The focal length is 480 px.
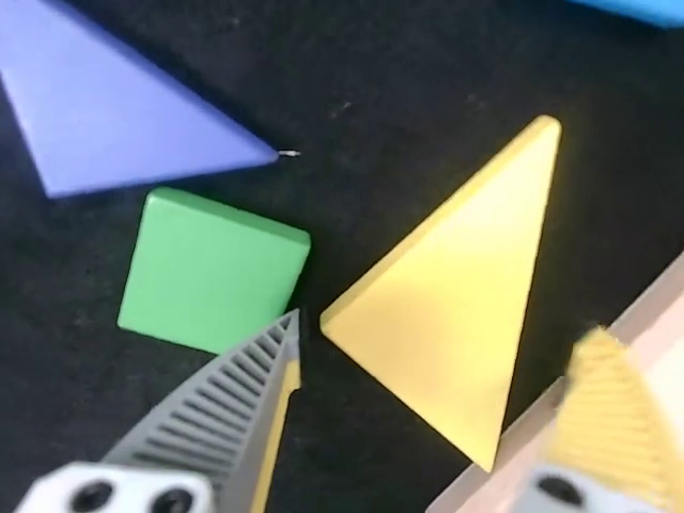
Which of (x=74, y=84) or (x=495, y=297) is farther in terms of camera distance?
(x=495, y=297)

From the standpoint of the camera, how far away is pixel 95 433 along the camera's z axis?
0.13 metres

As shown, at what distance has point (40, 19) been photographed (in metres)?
0.09

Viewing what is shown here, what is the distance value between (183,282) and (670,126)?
0.377 feet

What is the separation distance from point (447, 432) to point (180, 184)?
0.313ft

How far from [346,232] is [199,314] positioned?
0.133 ft

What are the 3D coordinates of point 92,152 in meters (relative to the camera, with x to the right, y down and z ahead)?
(-0.047, -0.020, 0.097)

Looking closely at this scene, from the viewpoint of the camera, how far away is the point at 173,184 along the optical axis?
110mm

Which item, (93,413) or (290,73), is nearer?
(290,73)

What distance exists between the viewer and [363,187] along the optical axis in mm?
110

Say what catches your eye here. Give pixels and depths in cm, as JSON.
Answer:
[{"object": "yellow wooden triangle", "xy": [460, 300], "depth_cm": 12.0}]

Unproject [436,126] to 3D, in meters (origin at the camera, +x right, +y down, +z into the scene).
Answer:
(0.023, -0.027, 0.105)

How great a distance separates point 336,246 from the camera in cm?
11.5

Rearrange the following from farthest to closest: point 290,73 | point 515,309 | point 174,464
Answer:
1. point 515,309
2. point 290,73
3. point 174,464

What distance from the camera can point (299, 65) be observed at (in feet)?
0.33

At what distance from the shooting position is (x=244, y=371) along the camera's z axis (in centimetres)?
10.5

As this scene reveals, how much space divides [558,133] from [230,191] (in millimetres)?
73

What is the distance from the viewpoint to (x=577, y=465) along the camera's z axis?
0.08 meters
